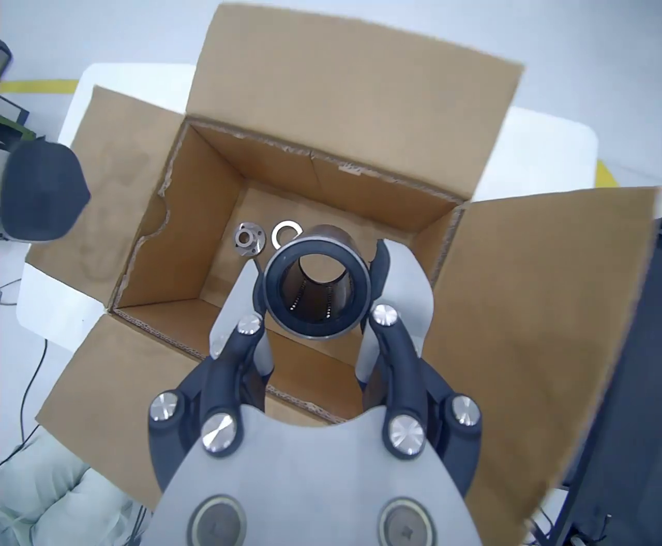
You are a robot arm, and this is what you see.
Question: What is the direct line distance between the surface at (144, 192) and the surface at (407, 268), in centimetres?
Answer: approx 29.6 centimetres

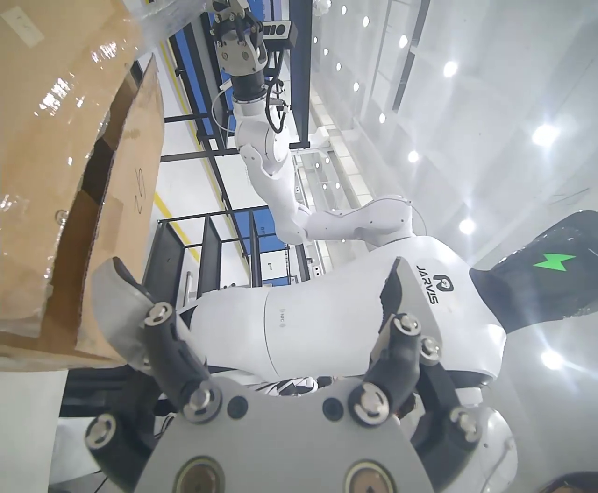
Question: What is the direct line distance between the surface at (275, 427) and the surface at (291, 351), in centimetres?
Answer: approx 43.6 centimetres

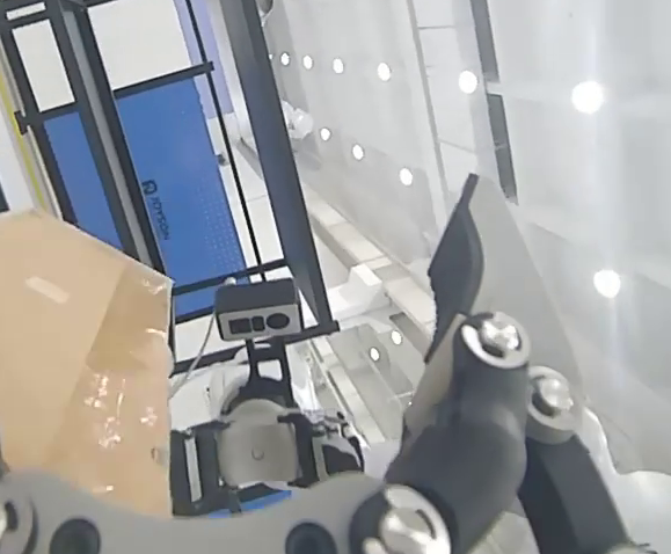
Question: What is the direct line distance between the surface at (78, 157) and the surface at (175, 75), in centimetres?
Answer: approx 73.9 centimetres

